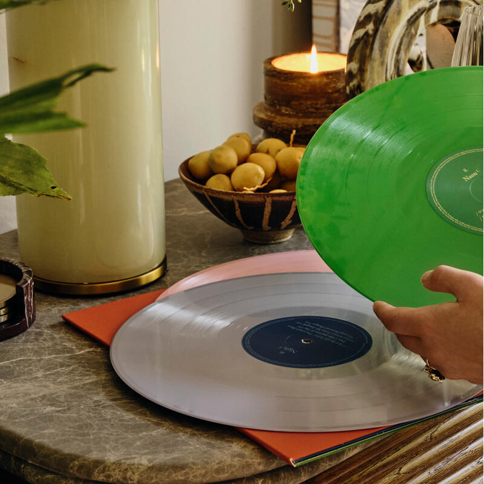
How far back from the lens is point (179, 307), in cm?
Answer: About 83.6 cm.
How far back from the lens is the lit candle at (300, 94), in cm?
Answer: About 107.7 cm.
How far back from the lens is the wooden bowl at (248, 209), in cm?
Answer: About 94.2 cm.
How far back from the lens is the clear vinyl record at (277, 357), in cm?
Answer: About 76.7 cm.
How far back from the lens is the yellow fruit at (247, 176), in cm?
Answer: About 96.4 cm.
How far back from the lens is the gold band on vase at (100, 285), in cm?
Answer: About 88.4 cm.
